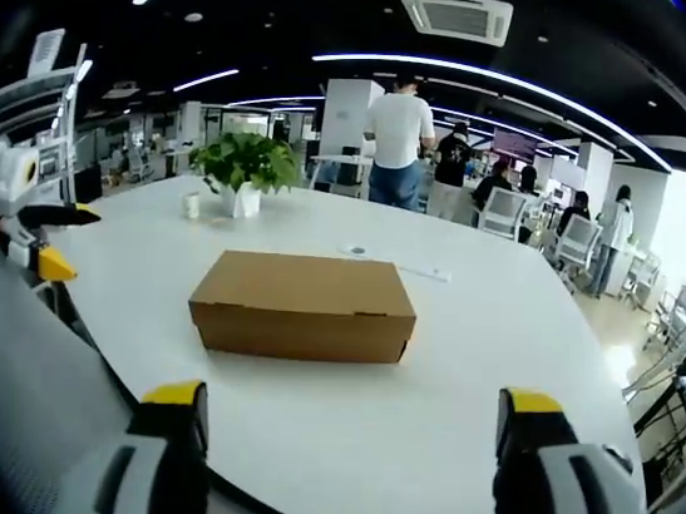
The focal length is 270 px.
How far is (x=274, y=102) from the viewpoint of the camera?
5.700 meters

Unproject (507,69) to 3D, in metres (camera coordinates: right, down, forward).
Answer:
(2.558, -3.028, 2.793)

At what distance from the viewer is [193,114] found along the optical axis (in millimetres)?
5120

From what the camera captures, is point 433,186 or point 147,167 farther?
point 147,167

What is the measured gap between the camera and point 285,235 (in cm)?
76.7

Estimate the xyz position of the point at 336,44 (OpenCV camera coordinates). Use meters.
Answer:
(-0.135, -3.415, 3.225)

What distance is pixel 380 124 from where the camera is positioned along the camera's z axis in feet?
5.427

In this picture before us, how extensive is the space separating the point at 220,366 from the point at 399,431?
249 millimetres

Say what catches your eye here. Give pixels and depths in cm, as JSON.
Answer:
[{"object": "closed shoe box", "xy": [304, 306], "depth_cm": 31.9}]

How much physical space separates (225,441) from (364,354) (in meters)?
0.218

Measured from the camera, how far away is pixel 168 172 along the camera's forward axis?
187.09 inches

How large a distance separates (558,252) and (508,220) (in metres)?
0.690

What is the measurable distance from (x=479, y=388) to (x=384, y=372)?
0.148m

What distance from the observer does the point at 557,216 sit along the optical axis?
109.89 inches

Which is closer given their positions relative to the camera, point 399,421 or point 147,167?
point 399,421

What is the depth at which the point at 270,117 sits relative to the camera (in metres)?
5.690

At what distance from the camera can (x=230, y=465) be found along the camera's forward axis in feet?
0.624

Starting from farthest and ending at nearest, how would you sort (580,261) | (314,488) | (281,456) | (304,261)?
1. (580,261)
2. (304,261)
3. (281,456)
4. (314,488)
